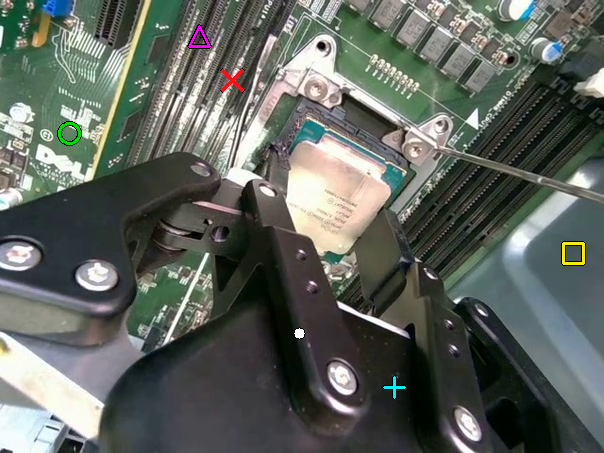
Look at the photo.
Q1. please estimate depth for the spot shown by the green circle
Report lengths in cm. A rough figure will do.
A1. 16 cm

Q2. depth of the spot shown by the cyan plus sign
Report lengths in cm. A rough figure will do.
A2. 8 cm

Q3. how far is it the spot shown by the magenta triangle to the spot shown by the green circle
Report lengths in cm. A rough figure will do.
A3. 7 cm

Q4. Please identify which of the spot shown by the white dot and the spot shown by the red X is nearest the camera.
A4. The spot shown by the white dot

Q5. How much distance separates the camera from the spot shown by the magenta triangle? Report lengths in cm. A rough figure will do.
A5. 13 cm

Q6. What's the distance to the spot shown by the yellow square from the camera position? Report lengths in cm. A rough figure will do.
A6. 15 cm

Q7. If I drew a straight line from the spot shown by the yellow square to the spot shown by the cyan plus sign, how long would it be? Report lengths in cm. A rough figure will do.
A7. 12 cm

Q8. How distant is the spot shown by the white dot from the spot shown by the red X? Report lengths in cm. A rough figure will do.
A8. 11 cm

